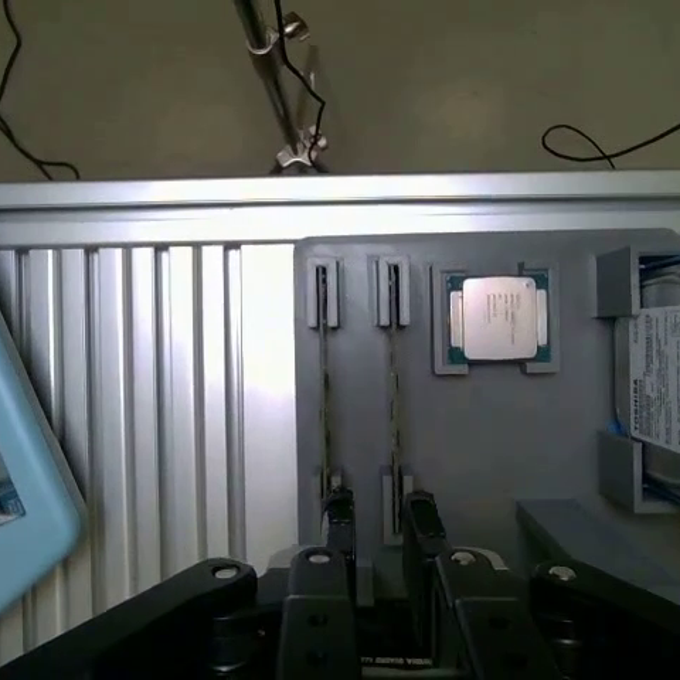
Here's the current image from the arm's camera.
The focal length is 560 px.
> How wide is the square silver processor chip, for grasping purposes?
The square silver processor chip measures 1.5in across.
